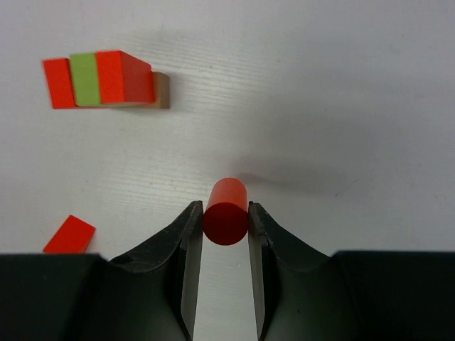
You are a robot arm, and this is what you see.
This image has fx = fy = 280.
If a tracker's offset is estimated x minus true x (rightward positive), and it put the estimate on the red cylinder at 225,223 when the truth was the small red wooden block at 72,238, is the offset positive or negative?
positive
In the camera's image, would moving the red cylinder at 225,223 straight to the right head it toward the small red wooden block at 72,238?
no
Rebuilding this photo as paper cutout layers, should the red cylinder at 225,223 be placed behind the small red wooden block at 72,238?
no
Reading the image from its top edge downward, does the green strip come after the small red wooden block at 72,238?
no
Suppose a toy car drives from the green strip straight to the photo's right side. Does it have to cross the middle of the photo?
yes
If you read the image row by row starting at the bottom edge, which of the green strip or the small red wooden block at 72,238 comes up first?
the small red wooden block
